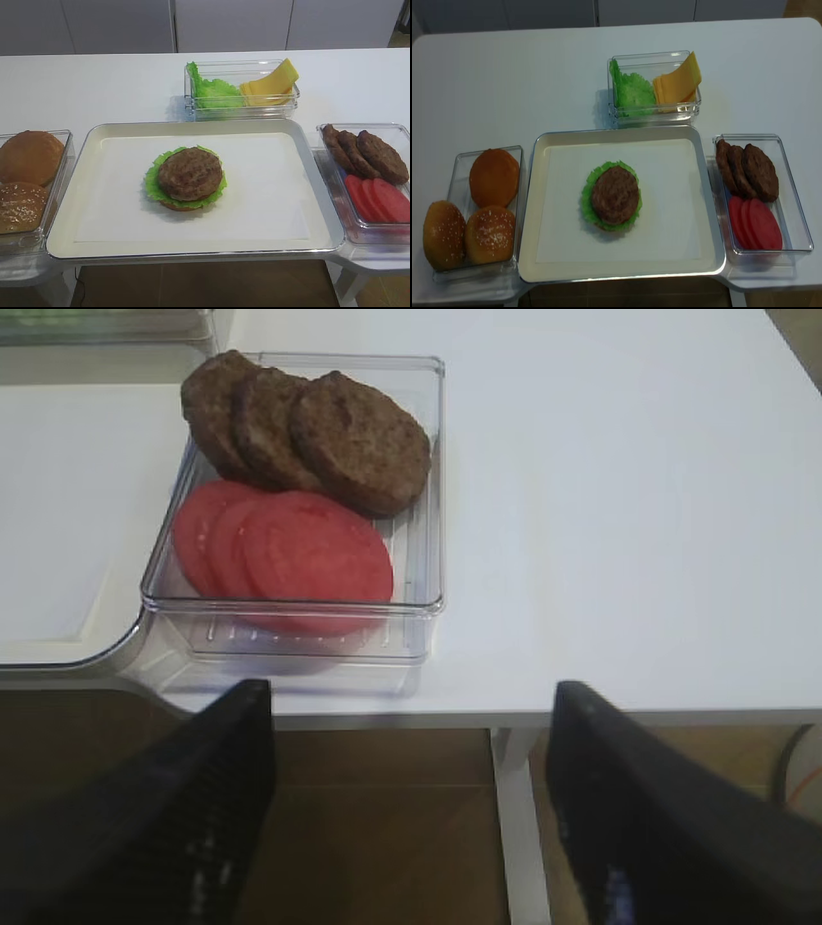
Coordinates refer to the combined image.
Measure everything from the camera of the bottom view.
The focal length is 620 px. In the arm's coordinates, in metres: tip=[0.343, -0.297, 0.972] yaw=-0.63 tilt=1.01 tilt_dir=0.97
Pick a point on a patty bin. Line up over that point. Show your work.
Patty bin: pixel (430, 501)
Where the gripper would land: (424, 895)
Offset right in the image ≈ 0.006 m
Offset up in the image ≈ 0.216 m
Image right, in the arm's axes = (cos(yaw), sin(yaw)) = (cos(-0.63), sin(-0.63)) = (0.808, -0.589)
Image up, in the arm's axes = (-sin(yaw), cos(yaw)) = (0.589, 0.808)
Move = offset right × image right + offset up × image up = 0.006 × (0.808, -0.589) + 0.216 × (0.589, 0.808) = (0.132, 0.171) m
Target = tip + move = (0.343, -0.297) + (0.132, 0.171) = (0.475, -0.126) m
Distance to move = √(0.132² + 0.171²) = 0.216 m
Already lined up (within 0.02 m)? 0.216 ≥ 0.02, so no
